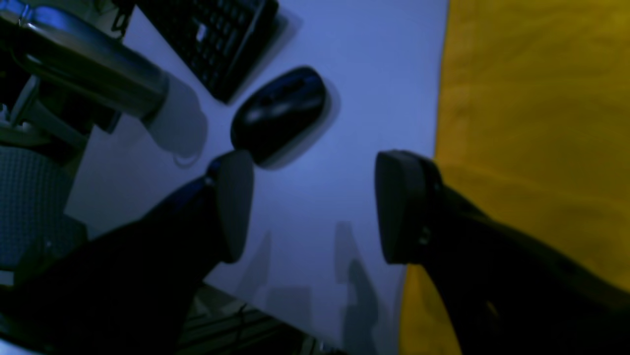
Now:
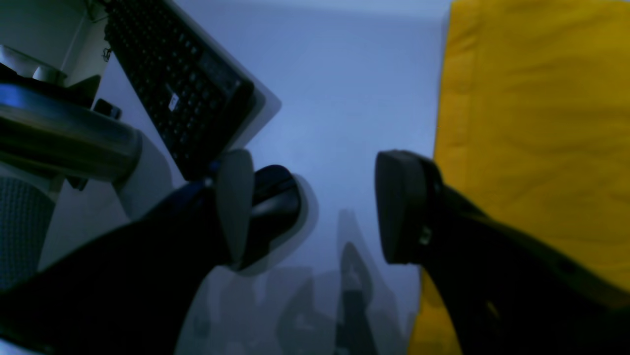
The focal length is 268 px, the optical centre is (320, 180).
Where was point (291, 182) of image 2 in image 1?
[317, 75]
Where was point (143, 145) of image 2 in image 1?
[170, 84]
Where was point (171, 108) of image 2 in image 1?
[199, 38]
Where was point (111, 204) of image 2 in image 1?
[141, 138]
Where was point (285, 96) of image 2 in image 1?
[307, 14]
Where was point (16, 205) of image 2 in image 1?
[39, 175]
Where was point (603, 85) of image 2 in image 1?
out of view
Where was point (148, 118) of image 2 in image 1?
[173, 58]
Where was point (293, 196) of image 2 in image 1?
[320, 87]
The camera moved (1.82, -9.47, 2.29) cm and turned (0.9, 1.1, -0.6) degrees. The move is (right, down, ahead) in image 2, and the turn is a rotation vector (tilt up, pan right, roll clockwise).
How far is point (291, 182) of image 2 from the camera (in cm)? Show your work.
Match in image 1: (317, 75)
Lens distortion: small
With the camera's turn undone = (317, 75) rotated by (-0.9, -1.1, 0.6) degrees = (313, 80)
Shift in y = 80 - 182 = -102 px
Pixels from centre = 80 - 180 = -100 px
Depth = (focal length · move down - pixels from centre · move ahead) / shift = (268 · (-9.47) - (-100) · 2.29) / (-102) = (-2537.96 - (-229)) / (-102) = -2308.96 / (-102) = 22.6 cm
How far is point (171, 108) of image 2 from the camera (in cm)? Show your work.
Match in image 1: (199, 38)
Lens distortion: small
With the camera's turn undone = (199, 38) rotated by (-0.9, -1.1, 0.6) degrees = (195, 41)
Shift in y = 41 - 108 = -67 px
Pixels from centre = 41 - 180 = -139 px
Depth = (focal length · move down - pixels from centre · move ahead) / shift = (268 · (-9.47) - (-139) · 2.29) / (-67) = (-2537.96 - (-318.31)) / (-67) = -2219.65 / (-67) = 33.1 cm
